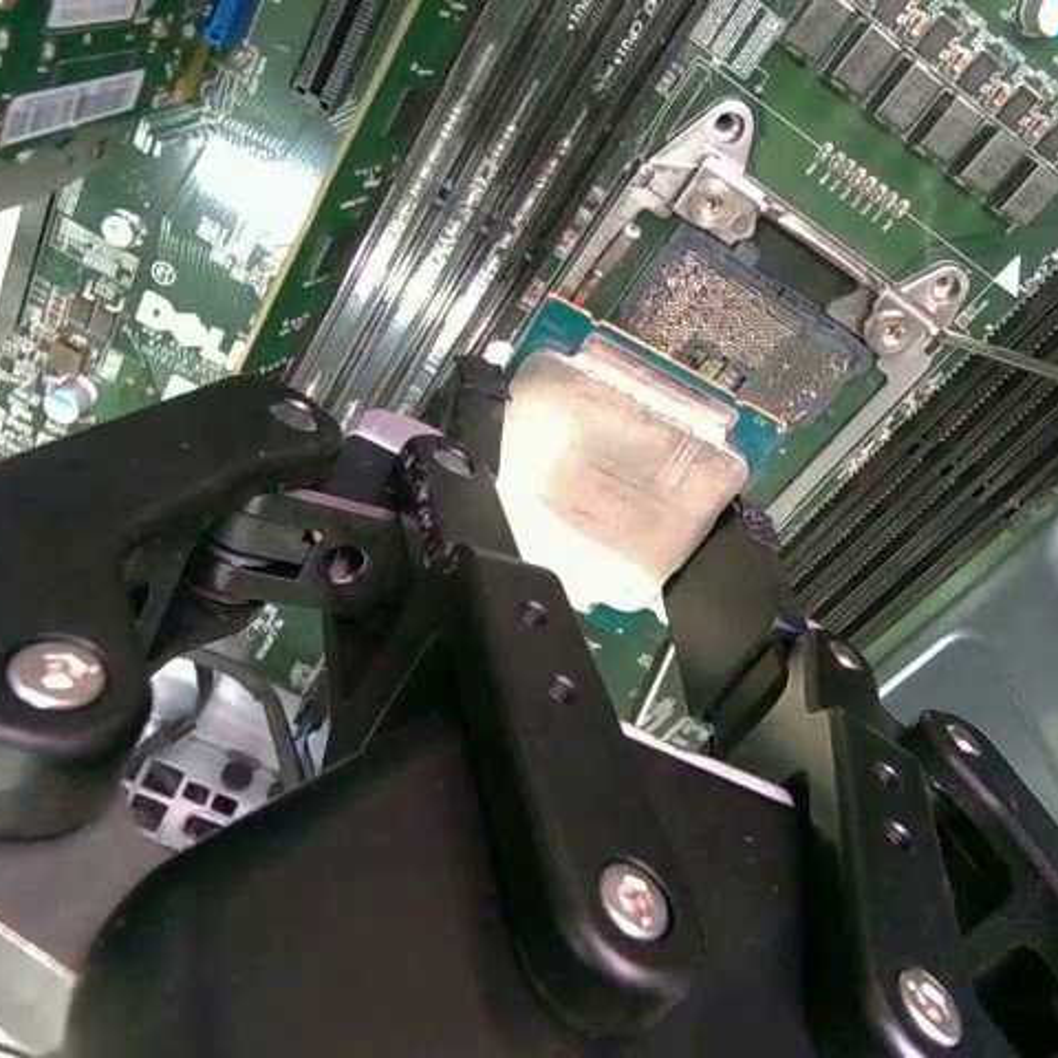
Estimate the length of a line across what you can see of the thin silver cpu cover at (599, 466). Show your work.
Actual span ≈ 4.1 cm
Edge pixels: (512, 401), (700, 541)
Span in pixels = √((700 - 512)² + (541 - 401)²) = 234 px
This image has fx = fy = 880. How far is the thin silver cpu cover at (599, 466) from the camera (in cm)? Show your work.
Depth = focal length × actual span / span in pixels = 880 × 4.1 / 234 = 15.4 cm
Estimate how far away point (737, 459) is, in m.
0.143
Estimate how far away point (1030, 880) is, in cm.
9.3
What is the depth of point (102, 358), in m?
0.199
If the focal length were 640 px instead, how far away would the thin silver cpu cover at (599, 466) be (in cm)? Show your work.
Depth = focal length × actual span / span in pixels = 640 × 4.1 / 234 = 11.2 cm
